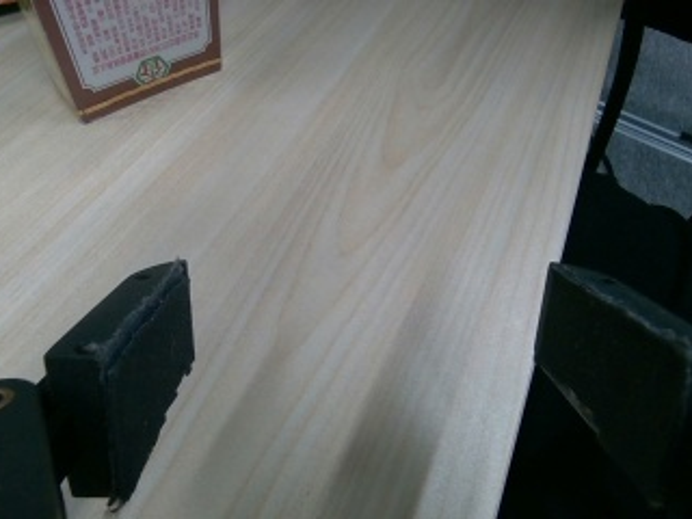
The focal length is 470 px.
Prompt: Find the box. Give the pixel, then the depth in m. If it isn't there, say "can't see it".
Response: <135, 48>, 0.157 m

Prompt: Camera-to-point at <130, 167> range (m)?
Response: 0.158 m

